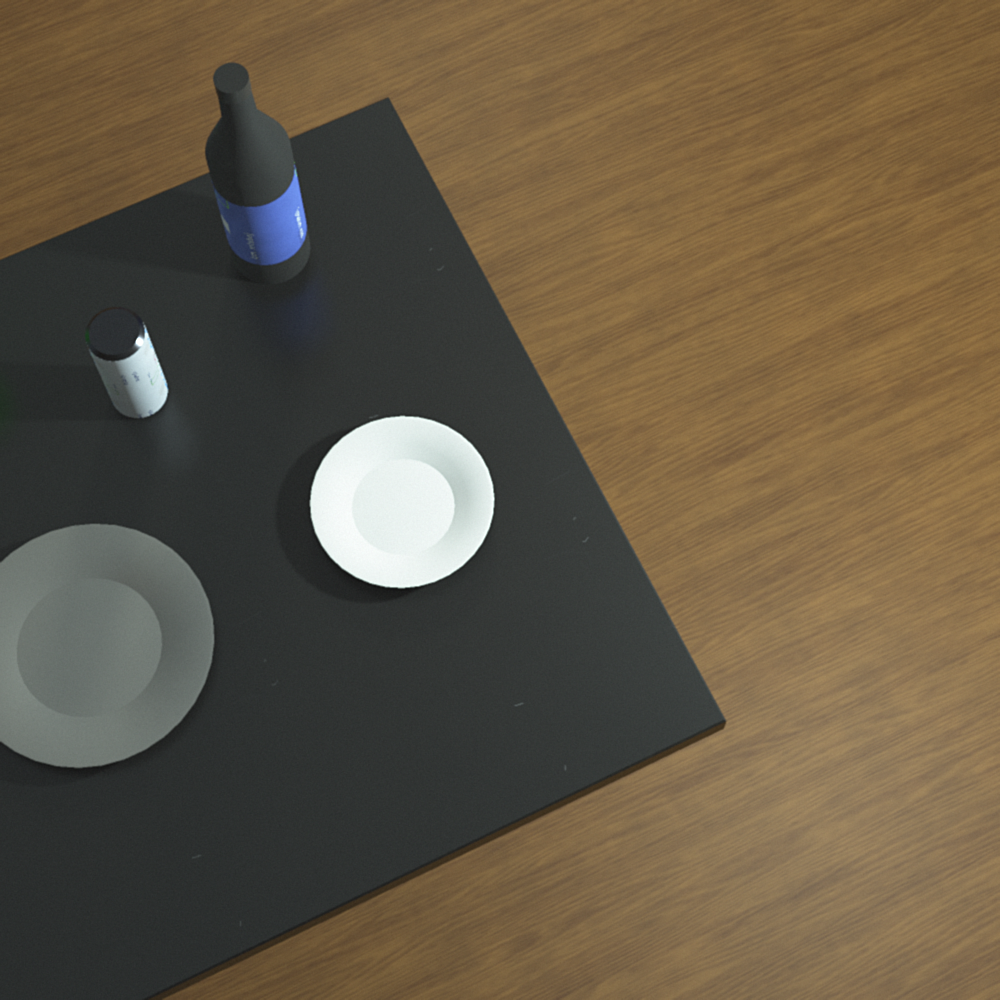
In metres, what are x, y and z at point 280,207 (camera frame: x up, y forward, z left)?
(0.264, 1.890, 0.198)

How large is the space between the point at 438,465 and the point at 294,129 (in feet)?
3.49

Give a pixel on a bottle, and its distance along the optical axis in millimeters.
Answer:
[255, 184], 1837 millimeters

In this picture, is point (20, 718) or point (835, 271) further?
point (835, 271)

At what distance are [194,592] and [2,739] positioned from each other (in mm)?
211

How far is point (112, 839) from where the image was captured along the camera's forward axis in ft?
5.96

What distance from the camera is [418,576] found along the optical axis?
6.181 ft

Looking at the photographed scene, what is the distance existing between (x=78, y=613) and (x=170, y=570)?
3.59 inches

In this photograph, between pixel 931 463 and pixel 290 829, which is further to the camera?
pixel 931 463

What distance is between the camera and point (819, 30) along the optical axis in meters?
2.91

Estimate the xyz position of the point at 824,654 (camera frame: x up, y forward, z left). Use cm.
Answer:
(-19.1, 258.0, -40.0)

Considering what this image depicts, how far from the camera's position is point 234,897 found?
1.80 meters

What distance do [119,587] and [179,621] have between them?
0.07m

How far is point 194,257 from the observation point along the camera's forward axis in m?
2.02

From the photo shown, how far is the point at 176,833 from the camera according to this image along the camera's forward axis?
1.82m

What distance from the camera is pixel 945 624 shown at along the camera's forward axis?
2592 mm

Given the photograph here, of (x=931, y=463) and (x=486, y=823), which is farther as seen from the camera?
(x=931, y=463)

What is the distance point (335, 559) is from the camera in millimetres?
1888
